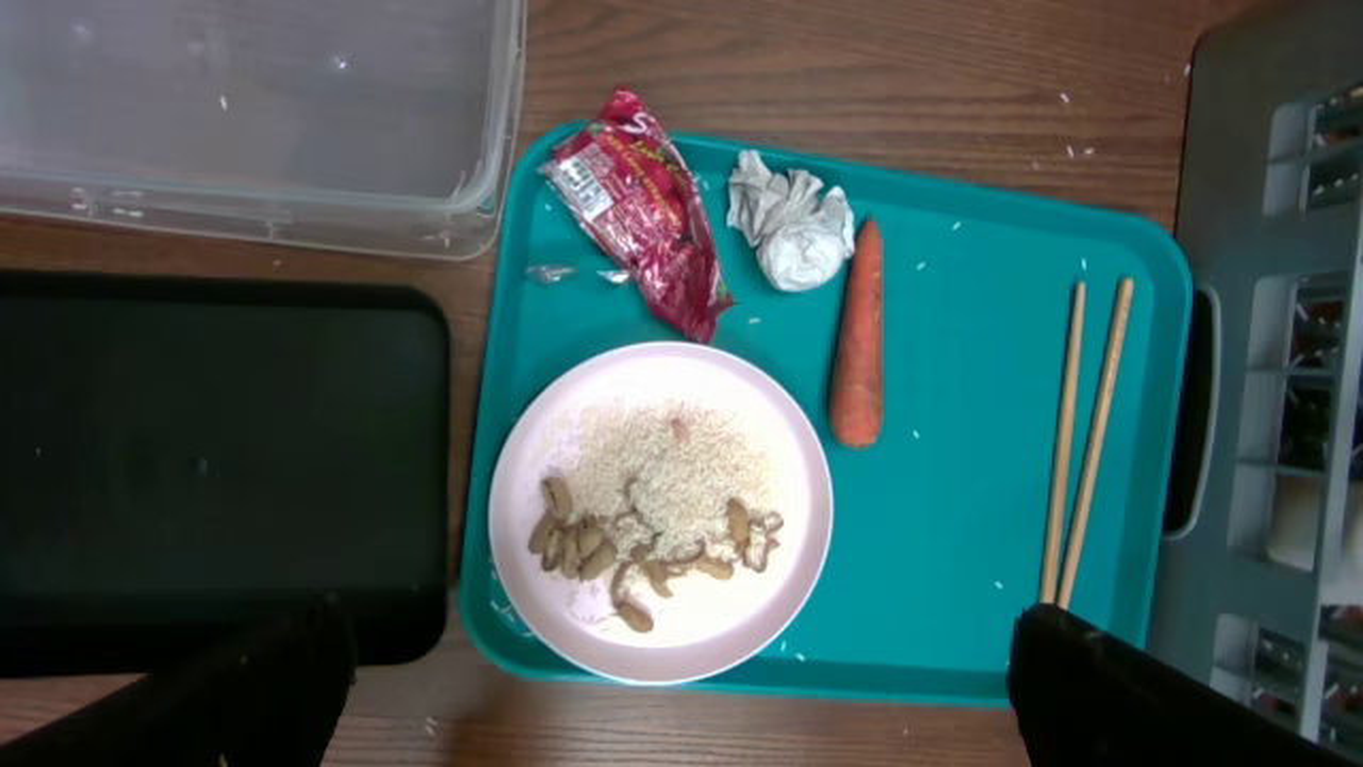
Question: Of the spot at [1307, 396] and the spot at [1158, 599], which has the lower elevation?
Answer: The spot at [1158, 599]

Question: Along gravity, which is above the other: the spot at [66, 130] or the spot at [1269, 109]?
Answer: The spot at [1269, 109]

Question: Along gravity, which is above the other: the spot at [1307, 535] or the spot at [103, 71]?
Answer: The spot at [1307, 535]

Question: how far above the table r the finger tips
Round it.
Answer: 30 cm

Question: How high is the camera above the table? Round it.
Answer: 39 cm

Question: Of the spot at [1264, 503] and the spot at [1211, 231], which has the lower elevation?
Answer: The spot at [1211, 231]

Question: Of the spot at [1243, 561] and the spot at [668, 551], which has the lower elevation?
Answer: The spot at [668, 551]

